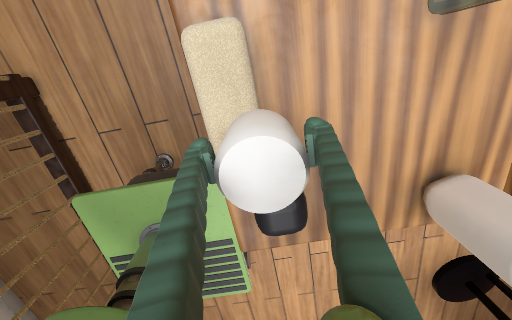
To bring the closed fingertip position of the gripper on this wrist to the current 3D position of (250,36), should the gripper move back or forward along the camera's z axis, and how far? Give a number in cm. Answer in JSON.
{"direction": "forward", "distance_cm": 8.5}

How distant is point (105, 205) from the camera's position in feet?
2.443

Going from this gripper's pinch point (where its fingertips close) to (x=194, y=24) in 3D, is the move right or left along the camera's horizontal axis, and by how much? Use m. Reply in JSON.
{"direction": "left", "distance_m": 0.085}

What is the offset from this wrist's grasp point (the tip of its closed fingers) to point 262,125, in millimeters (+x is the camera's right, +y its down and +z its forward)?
(2, -15, -49)

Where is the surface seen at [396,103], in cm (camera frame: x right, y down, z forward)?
(23.1, -9.3, 36.0)

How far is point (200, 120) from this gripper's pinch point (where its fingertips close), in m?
0.985

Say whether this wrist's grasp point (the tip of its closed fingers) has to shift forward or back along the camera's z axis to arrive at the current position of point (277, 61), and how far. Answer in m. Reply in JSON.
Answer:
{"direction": "forward", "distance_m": 0.099}

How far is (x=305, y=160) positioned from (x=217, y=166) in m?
0.077

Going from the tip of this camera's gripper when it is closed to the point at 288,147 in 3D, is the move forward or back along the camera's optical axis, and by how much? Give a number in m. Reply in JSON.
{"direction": "back", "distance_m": 0.053}

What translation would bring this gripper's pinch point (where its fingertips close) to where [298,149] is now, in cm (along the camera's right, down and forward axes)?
(3.2, 0.5, -4.9)

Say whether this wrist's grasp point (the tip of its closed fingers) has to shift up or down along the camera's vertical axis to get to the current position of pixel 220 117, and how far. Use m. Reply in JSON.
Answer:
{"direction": "up", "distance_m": 0.049}

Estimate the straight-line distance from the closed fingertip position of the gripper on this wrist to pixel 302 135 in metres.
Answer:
0.168

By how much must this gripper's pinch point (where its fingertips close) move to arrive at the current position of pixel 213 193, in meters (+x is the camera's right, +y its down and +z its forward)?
(-0.145, 0.126, 0.498)

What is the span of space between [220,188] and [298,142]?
3.18 inches

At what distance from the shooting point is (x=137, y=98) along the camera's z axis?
1104mm

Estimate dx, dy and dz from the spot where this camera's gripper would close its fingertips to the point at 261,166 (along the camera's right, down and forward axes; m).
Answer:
(0.001, 0.020, -0.046)

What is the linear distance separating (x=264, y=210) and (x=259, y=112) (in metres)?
0.103

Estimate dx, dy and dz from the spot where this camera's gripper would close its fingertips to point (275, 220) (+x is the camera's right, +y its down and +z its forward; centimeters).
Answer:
(2.7, 10.8, 10.7)

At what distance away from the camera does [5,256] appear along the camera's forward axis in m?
1.512

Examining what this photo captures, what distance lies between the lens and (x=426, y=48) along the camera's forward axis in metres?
0.328
